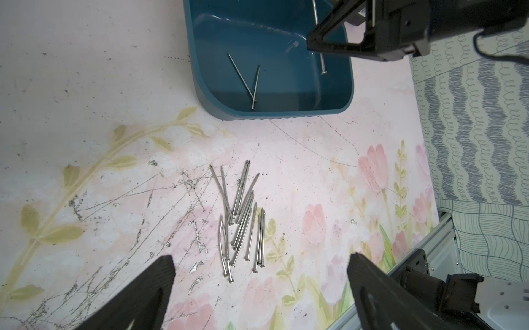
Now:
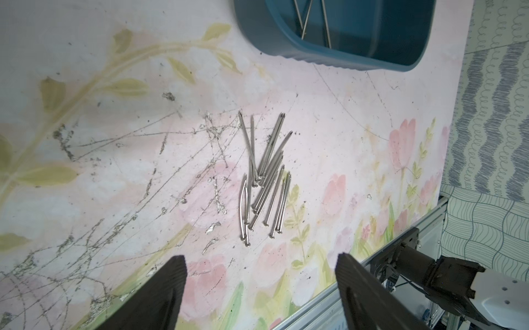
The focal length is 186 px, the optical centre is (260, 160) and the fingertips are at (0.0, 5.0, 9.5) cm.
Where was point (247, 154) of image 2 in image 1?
[221, 198]
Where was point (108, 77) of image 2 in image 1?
[109, 157]
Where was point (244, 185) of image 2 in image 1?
[221, 225]
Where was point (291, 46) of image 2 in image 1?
[232, 116]
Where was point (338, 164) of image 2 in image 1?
[310, 194]
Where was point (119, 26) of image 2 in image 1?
[117, 124]
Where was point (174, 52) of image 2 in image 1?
[156, 132]
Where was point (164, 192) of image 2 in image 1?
[152, 238]
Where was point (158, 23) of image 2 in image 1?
[143, 116]
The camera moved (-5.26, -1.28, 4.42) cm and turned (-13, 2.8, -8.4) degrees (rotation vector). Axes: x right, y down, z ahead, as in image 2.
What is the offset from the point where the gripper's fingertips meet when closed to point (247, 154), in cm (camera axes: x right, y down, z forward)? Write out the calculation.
In image 1: (221, 198)
Lens distortion: small
Corrected for the turn = (221, 198) rotated by (13, -2.8, 8.4) degrees = (210, 149)
Shift in x = 210 - 247 = -37 px
Pixels from centre = 210 - 260 = -50 px
Depth = (focal length * move right - pixels from centre * move ahead) / shift = (186 * (-5.26) - (-50) * 4.42) / (-37) = (-978.36 - (-221)) / (-37) = -757.36 / (-37) = 20.5 cm
Right of the camera = (x - centre x) * depth / focal length = (247 - 260) * 20.5 / 186 = -1.4 cm
Down from the camera = (y - centre y) * depth / focal length = (154 - 160) * 20.5 / 186 = -0.7 cm
Offset = (right, down, depth) - fingertips = (-1.4, -0.7, 20.5) - (0.0, 5.0, 9.5) = (-1.4, -5.7, 11.0) cm
Would closing now pinch that exact spot? no
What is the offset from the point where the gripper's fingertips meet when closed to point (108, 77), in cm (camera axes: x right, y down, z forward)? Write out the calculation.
In image 1: (109, 157)
Lens distortion: small, but non-square pixels can throw off triangulation
Estimated depth ~ 13.7 cm
Right of the camera ~ -11.3 cm
Down from the camera ~ -5.8 cm
Offset = (right, down, depth) - fingertips = (-11.3, -5.8, 13.7) - (0.0, 5.0, 9.5) = (-11.3, -10.8, 4.2) cm
Would closing now pinch that exact spot? no
